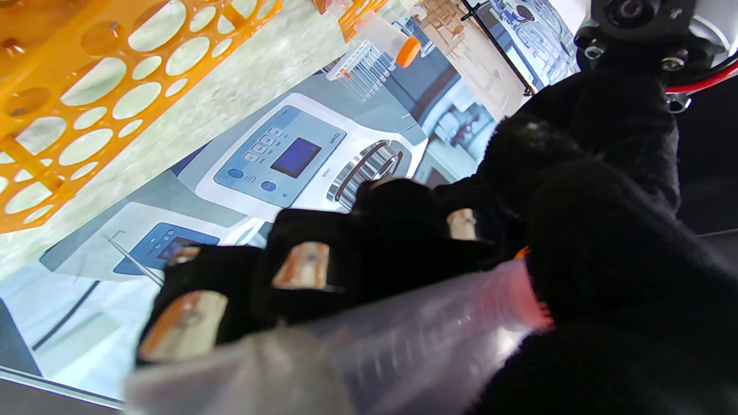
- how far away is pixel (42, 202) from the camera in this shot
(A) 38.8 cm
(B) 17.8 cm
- B
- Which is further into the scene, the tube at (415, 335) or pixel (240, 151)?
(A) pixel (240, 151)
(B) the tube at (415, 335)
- A
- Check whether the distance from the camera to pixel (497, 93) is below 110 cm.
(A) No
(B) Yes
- A
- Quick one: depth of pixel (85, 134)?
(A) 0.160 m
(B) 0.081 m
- A
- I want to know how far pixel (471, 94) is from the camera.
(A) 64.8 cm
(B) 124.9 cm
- B
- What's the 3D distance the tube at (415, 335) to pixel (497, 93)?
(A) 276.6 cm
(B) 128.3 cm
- A
